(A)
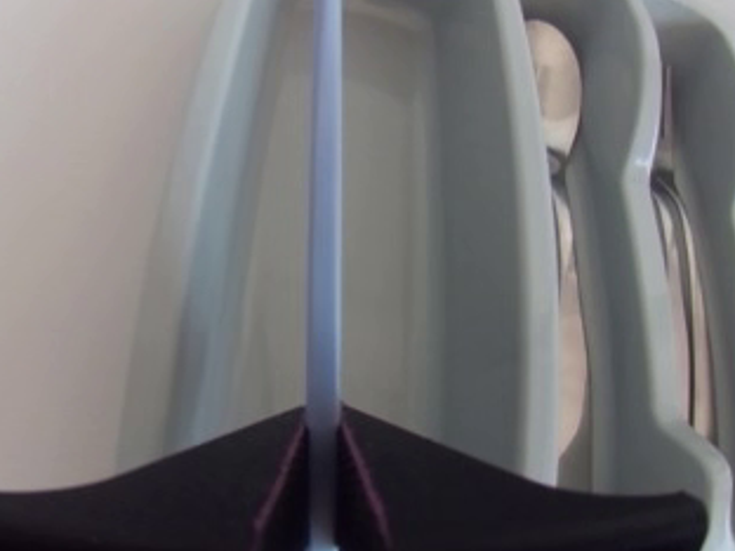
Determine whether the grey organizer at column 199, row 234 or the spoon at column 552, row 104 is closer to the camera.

the grey organizer

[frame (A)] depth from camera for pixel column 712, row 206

roughly 201 millimeters

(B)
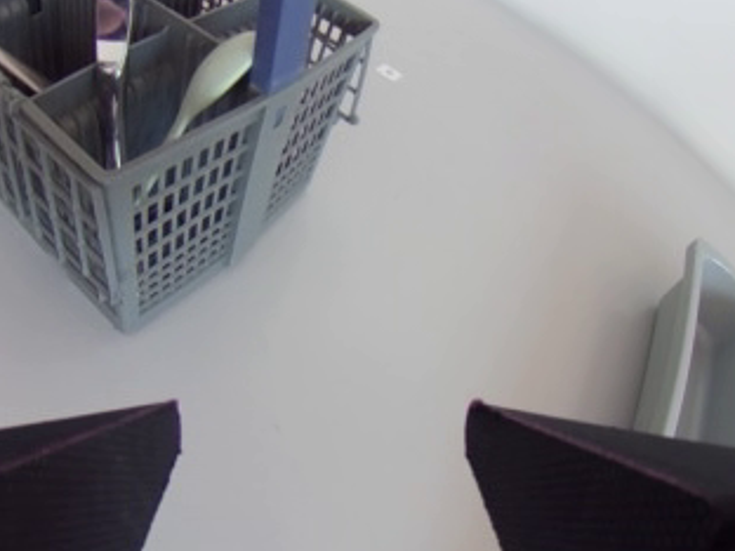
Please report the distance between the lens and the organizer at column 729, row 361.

roughly 332 millimeters

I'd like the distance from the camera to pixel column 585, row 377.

roughly 310 millimeters

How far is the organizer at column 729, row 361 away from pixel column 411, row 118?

roughly 303 millimeters

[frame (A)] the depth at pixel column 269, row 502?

roughly 54 millimeters

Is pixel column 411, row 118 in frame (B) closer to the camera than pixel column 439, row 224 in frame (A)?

no

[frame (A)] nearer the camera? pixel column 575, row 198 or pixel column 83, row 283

pixel column 83, row 283

